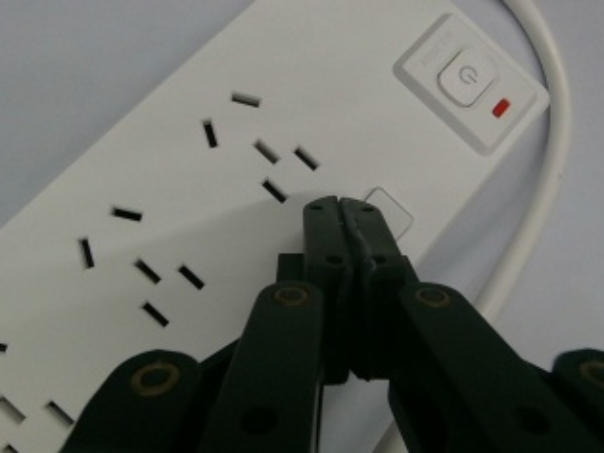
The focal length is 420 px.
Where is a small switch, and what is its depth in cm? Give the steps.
Pixel: (466, 77)
Endpoints: (450, 61), (483, 90)
Apparent size = sqrt((483 - 450)^2 + (90 - 61)^2) = 44 px
Actual size ≈ 1.3 cm
Distance = focal length * actual size / apparent size = 420 * 1.3 / 44 = 12.4 cm
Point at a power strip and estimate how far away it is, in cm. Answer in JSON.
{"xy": [359, 100], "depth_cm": 12.0}
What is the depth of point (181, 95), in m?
0.114
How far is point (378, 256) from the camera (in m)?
0.080
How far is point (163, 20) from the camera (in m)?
0.141
